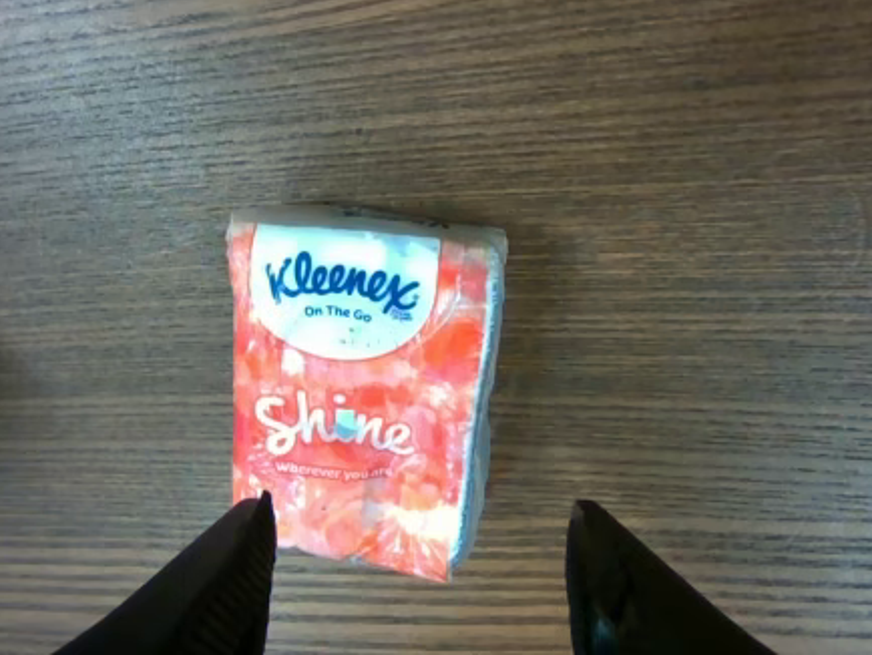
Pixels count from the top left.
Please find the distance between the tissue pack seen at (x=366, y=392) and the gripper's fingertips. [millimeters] 39
